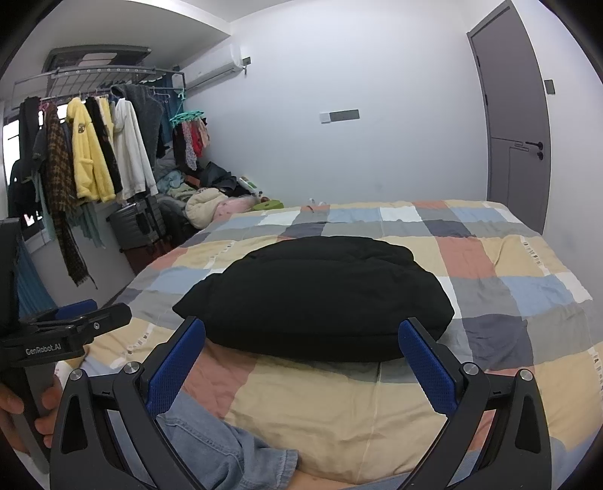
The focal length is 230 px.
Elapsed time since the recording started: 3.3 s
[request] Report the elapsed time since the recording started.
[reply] The elapsed time is 3.3 s.
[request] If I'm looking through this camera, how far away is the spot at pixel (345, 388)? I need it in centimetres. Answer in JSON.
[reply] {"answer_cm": 34.7}
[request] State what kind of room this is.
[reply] a bedroom
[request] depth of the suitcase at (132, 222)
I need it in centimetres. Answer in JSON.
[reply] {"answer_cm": 166.0}
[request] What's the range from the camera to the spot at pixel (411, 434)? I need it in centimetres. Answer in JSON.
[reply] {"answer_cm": 23.5}
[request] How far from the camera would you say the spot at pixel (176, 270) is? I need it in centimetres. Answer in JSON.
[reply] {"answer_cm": 87.0}
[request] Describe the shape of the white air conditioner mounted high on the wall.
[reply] long and rectangular
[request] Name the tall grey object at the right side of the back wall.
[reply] a door
